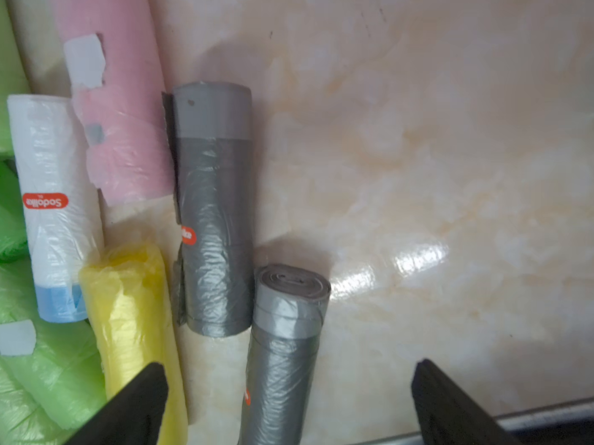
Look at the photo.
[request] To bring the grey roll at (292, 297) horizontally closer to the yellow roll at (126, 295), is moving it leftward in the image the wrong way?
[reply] No
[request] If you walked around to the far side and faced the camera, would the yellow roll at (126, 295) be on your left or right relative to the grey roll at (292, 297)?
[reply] Right
